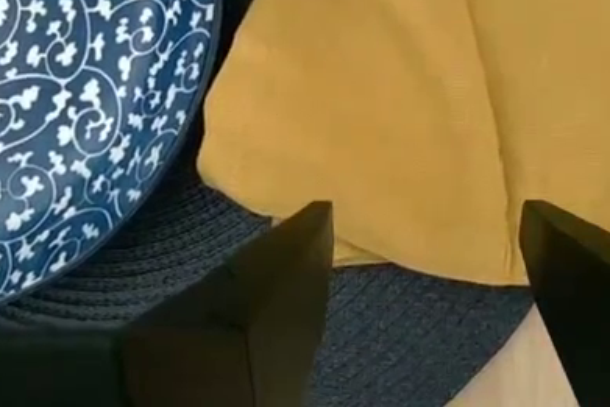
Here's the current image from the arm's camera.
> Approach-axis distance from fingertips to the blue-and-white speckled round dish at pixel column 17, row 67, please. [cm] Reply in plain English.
Depth-wise, along the approach, the blue-and-white speckled round dish at pixel column 17, row 67 lies in front of the fingers by 9.4 cm.
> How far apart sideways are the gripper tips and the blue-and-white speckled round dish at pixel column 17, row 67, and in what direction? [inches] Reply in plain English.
To line the gripper up with the blue-and-white speckled round dish at pixel column 17, row 67, it needs to move 5.9 in to the left.
